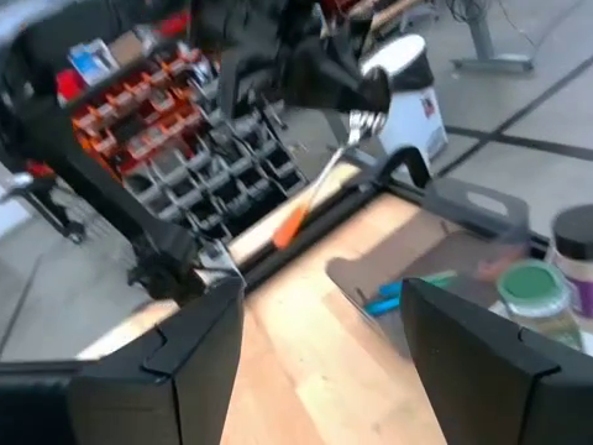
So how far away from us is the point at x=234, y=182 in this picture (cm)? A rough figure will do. 228 cm
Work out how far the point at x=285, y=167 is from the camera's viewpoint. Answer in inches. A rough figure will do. 93 in
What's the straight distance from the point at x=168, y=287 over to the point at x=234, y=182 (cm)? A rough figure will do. 173 cm
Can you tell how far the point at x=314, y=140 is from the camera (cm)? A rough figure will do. 336 cm
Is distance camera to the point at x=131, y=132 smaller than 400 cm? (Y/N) Y
